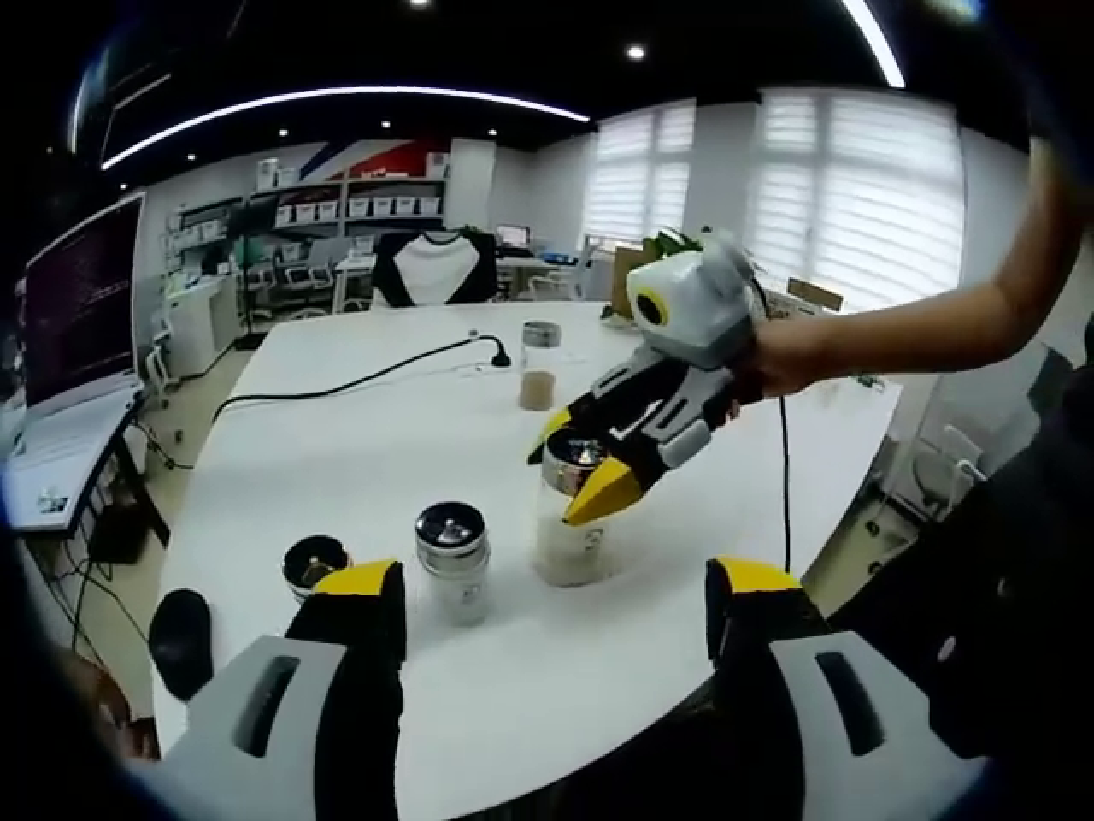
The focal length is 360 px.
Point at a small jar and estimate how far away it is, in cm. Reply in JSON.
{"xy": [541, 341], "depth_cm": 48.7}
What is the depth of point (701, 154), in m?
2.367
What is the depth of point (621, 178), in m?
3.283
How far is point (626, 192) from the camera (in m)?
3.265
